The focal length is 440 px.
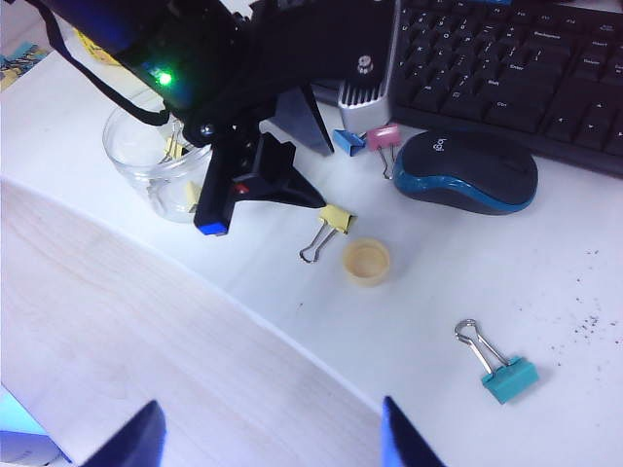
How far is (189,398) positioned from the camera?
1.127ft

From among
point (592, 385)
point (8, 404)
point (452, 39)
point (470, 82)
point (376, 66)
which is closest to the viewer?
point (376, 66)

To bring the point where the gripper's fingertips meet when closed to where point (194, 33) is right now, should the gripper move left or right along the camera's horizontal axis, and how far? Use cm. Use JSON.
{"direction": "left", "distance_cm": 4.7}

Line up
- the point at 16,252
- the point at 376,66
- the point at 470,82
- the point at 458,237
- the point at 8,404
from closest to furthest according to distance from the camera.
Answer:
the point at 376,66
the point at 458,237
the point at 470,82
the point at 16,252
the point at 8,404

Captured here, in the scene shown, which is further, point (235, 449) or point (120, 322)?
point (120, 322)

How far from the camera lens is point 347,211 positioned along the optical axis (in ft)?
1.108

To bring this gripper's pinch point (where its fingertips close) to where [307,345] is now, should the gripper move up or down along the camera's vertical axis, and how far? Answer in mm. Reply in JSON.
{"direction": "down", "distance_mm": 37}

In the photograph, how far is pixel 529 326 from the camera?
26.6 cm

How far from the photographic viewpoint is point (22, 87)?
52.5 cm

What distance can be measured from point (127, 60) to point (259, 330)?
22.9 centimetres

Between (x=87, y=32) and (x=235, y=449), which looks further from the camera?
(x=235, y=449)

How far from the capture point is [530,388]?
248 millimetres

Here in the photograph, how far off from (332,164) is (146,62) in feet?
0.614

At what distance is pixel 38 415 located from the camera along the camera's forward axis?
36.1cm

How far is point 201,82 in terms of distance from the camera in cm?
21.5

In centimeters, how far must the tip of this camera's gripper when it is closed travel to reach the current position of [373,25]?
16.1

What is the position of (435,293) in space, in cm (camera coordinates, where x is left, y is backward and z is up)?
(-7.7, -28.9, -4.0)

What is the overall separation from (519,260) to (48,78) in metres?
0.543

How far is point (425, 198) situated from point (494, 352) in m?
0.115

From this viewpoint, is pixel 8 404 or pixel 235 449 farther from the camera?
pixel 8 404

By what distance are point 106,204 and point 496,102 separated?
0.335 meters

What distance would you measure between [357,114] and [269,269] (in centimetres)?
15.8

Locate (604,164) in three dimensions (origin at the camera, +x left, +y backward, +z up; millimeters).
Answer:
(-195, -302, 46)

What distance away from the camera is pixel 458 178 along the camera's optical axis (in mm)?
297

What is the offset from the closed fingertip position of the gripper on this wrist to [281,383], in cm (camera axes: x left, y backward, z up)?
(1.8, -24.0, -7.8)

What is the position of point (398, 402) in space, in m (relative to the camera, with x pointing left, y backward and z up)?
(-0.047, -0.258, -0.099)

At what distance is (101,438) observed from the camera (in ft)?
1.117
